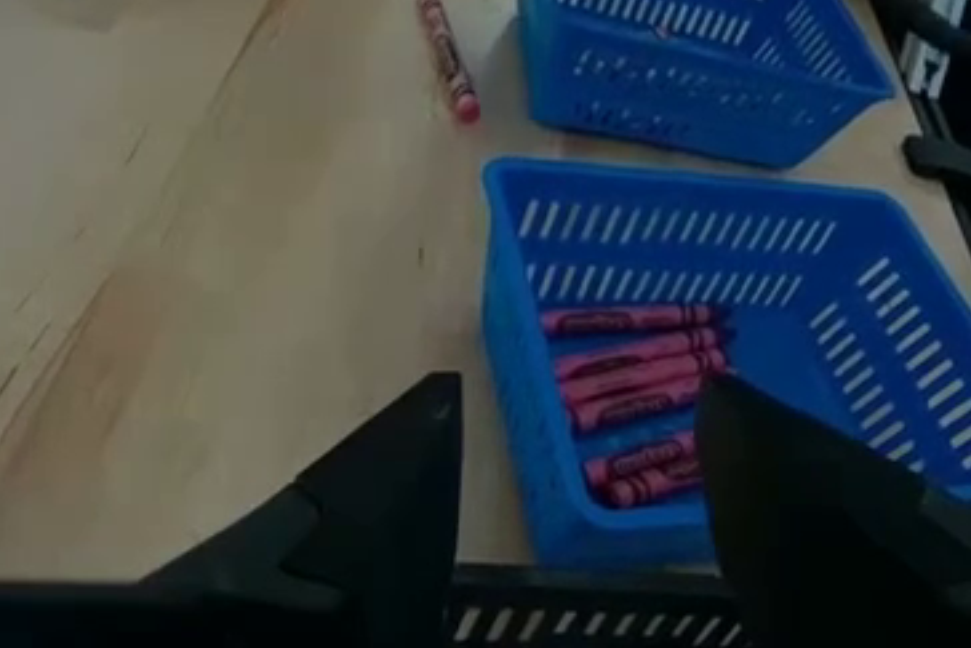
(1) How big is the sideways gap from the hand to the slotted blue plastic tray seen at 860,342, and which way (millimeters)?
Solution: It's 113 mm to the right.
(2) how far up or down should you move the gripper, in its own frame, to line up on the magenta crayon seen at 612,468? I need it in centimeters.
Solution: Move 8.8 cm down.
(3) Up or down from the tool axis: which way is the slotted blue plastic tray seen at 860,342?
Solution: It's down in the gripper's frame.
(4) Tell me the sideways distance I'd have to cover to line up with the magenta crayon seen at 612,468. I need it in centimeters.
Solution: About 2.0 cm to the right, I think.
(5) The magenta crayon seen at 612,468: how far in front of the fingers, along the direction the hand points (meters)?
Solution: 0.123 m forward.
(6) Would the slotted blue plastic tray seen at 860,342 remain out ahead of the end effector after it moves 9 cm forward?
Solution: Yep
